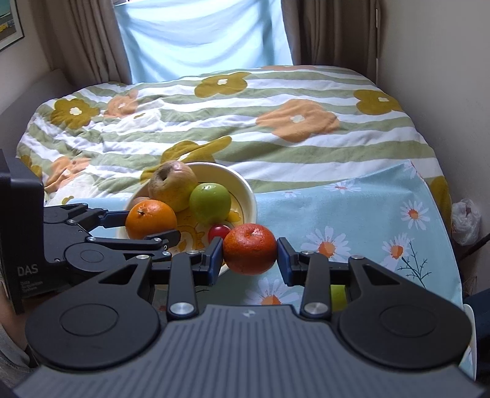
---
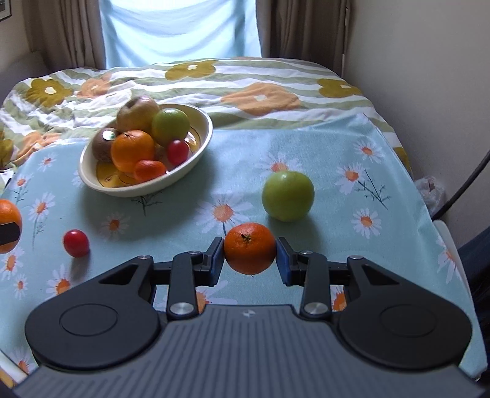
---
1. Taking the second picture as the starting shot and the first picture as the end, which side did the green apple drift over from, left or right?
right
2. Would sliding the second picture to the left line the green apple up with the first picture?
yes
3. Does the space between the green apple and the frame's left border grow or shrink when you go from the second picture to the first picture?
shrink
